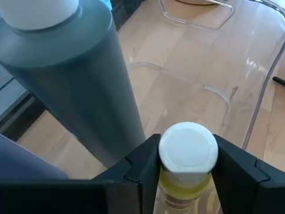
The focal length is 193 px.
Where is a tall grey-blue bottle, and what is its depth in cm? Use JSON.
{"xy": [72, 77], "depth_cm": 7.2}
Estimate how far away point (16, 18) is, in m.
0.060
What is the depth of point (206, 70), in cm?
24.9
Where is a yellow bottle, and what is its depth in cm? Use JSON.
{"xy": [186, 157], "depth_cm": 8.1}
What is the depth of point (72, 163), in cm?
18.7
